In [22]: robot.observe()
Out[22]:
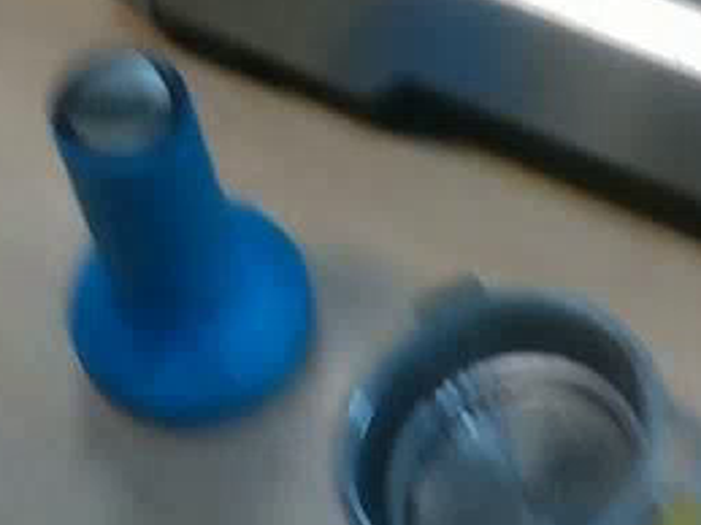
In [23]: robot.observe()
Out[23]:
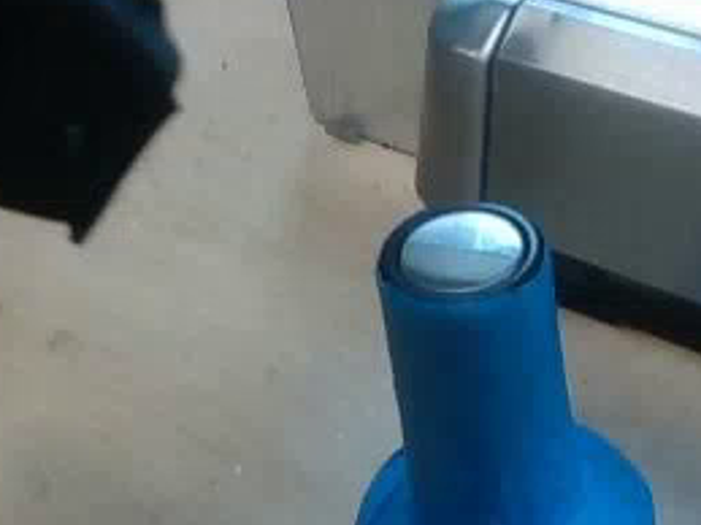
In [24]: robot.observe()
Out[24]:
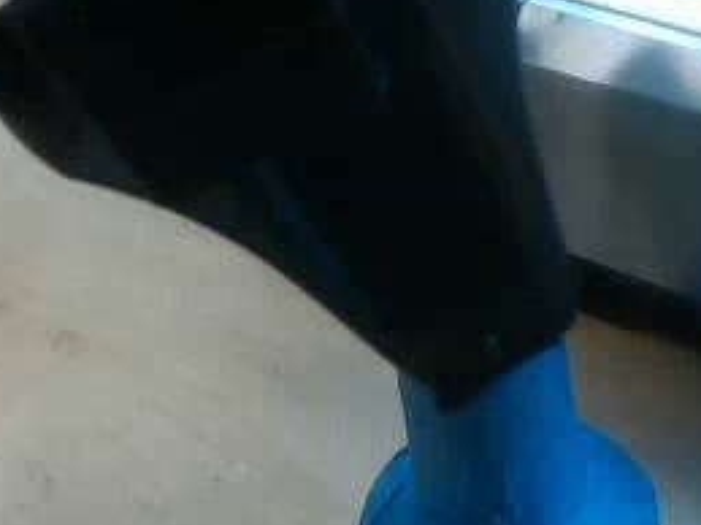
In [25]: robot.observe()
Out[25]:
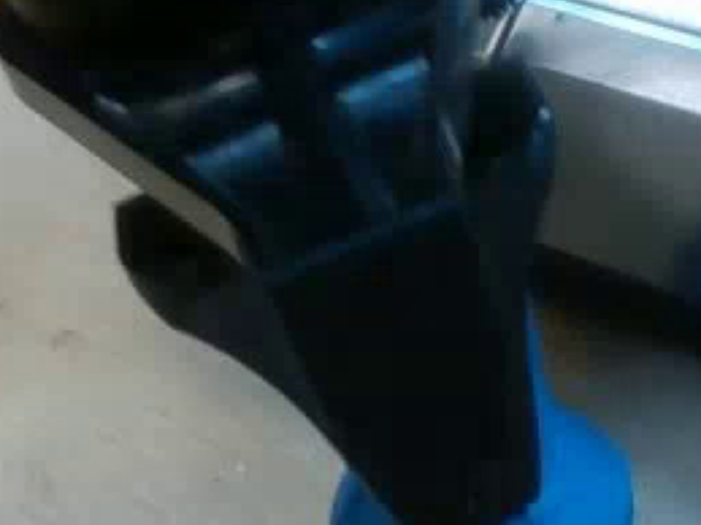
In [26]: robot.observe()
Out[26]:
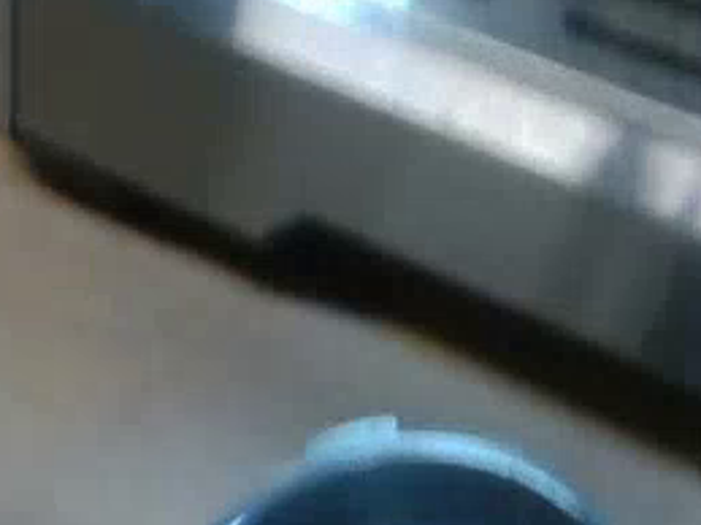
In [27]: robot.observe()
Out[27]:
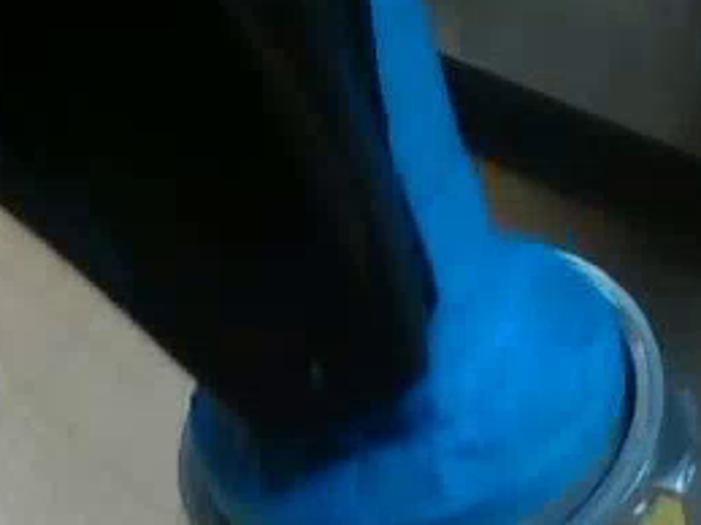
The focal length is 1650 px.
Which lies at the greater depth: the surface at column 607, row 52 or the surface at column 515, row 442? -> surface at column 607, row 52
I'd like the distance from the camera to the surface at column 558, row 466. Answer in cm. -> 17.5
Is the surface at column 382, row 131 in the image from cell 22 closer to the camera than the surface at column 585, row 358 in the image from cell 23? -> no
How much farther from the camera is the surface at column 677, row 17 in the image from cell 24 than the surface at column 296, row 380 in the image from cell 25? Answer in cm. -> 8.5
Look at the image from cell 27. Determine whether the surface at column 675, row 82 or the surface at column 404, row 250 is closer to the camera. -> surface at column 404, row 250
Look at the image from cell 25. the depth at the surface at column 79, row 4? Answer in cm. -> 19.5
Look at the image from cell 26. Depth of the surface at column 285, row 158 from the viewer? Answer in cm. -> 28.0
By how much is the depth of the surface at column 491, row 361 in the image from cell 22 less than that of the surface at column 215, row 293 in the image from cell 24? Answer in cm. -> 4.8
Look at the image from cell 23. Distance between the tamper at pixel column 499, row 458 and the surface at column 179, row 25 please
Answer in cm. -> 22.9
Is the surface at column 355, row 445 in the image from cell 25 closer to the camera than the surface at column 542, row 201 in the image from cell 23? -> yes
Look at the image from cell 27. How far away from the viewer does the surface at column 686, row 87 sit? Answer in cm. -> 24.0
